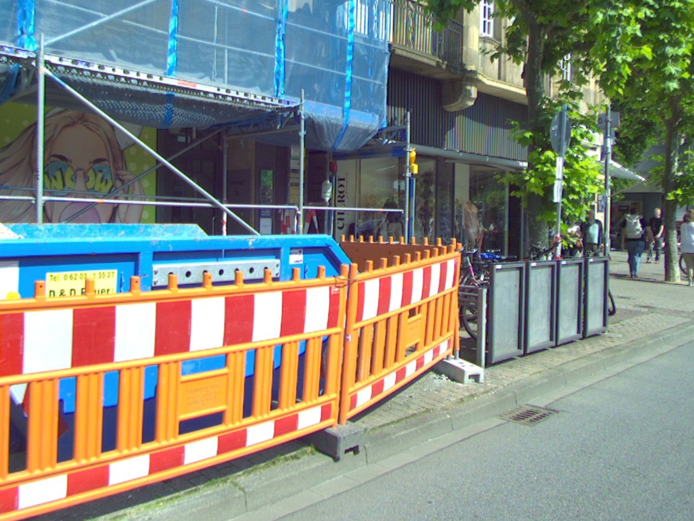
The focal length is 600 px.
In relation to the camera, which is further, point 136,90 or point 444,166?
point 444,166

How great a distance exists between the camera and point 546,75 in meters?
16.0

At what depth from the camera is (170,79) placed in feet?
18.5

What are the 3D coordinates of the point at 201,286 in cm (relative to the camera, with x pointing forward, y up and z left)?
(373, -16, 92)

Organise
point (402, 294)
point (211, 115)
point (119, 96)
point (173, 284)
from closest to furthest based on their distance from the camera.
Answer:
1. point (173, 284)
2. point (402, 294)
3. point (119, 96)
4. point (211, 115)

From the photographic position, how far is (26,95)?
5.85 metres

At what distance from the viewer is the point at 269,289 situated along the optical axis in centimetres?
396

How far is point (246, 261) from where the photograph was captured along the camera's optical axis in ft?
12.9

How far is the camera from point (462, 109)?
45.7 ft

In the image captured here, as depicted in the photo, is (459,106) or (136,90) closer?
(136,90)

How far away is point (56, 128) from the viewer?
726 cm

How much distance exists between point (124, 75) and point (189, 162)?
611 centimetres

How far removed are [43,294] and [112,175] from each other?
535cm

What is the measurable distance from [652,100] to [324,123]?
1041cm

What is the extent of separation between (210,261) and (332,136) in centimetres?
476

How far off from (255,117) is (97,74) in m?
2.31

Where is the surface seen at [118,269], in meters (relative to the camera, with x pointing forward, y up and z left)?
(3.29, -0.05, 1.29)

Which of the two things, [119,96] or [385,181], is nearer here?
[119,96]

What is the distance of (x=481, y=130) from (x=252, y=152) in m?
6.91

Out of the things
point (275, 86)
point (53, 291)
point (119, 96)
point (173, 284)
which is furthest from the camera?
point (275, 86)

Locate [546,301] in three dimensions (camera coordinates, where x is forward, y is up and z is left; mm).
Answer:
(6977, -420, -2119)

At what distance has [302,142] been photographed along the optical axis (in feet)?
23.7

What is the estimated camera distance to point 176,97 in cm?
614
